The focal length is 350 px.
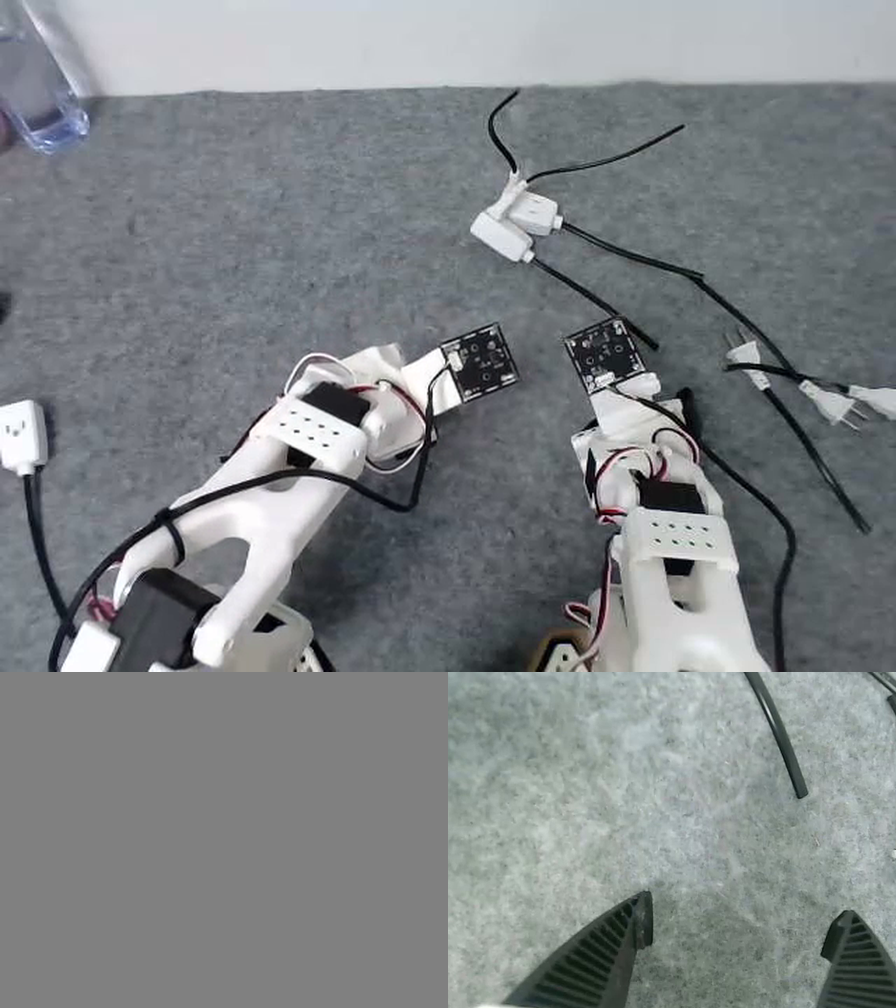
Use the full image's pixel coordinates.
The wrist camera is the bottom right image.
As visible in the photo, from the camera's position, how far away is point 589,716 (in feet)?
0.49

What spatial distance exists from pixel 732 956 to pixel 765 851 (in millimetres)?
49

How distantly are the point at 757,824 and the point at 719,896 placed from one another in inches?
1.50

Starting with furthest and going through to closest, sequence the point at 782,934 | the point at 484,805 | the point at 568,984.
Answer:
the point at 782,934 → the point at 484,805 → the point at 568,984

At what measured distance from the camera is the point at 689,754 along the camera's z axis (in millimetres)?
158

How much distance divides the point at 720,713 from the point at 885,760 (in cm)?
9.4

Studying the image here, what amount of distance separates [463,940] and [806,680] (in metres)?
0.19

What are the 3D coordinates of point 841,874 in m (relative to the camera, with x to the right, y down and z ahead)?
(0.081, 0.017, 0.168)

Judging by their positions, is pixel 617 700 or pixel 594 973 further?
pixel 617 700

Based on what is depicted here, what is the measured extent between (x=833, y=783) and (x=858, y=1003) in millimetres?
122

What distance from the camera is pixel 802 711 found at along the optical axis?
6.98 inches

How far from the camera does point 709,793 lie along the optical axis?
157 mm

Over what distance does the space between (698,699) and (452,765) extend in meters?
0.10

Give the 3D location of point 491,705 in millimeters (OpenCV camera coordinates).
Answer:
(-70, -52, 141)

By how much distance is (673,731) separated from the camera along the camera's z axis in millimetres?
158

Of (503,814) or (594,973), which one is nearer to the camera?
(594,973)

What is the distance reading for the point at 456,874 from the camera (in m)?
0.13

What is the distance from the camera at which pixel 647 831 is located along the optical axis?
5.82 inches

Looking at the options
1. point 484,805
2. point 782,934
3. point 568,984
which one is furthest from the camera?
point 782,934

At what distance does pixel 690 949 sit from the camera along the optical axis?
145mm

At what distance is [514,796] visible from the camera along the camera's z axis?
0.14 metres

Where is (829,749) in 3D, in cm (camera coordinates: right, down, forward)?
(7.9, -4.6, 17.8)
